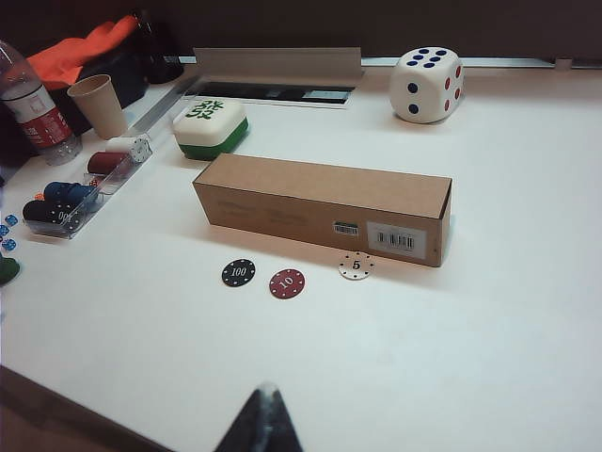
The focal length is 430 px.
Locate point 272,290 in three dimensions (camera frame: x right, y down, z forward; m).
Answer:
(-0.036, 0.070, 0.455)

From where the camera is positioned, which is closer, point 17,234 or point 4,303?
point 4,303

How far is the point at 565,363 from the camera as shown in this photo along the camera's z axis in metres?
0.347

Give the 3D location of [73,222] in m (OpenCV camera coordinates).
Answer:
(-0.319, -0.003, 0.590)

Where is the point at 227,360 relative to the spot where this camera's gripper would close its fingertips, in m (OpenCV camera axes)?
(-0.066, 0.091, 0.309)

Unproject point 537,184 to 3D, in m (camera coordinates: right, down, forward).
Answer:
(0.270, -0.047, 0.502)

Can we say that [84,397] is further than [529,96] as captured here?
No

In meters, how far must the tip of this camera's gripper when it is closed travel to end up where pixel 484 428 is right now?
0.292

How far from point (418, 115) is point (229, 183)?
30.5 cm

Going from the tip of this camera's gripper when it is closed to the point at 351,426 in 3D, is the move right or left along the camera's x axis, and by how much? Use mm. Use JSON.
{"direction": "right", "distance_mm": 45}

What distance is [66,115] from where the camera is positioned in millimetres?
774

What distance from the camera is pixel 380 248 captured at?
453 mm

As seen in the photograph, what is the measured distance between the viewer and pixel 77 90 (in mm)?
749

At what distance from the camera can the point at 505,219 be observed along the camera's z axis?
470mm

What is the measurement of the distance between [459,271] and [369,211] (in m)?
0.110

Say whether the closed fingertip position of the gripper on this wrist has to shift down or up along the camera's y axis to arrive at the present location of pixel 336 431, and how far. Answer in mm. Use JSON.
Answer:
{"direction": "down", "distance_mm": 127}

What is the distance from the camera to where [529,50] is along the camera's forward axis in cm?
67.3

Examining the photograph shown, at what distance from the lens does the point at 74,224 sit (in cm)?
59.2

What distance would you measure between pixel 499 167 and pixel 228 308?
1.212ft

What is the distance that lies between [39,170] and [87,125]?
0.413 feet

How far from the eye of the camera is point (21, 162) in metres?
0.771

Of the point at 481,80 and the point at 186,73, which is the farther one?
the point at 186,73

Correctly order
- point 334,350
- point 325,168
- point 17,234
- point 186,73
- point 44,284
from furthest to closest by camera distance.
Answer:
point 186,73 → point 17,234 → point 44,284 → point 325,168 → point 334,350

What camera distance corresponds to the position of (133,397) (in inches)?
15.52

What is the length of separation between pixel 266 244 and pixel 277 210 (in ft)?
0.162

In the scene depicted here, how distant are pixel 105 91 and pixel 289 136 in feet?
1.080

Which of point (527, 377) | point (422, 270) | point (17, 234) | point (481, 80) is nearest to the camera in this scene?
point (527, 377)
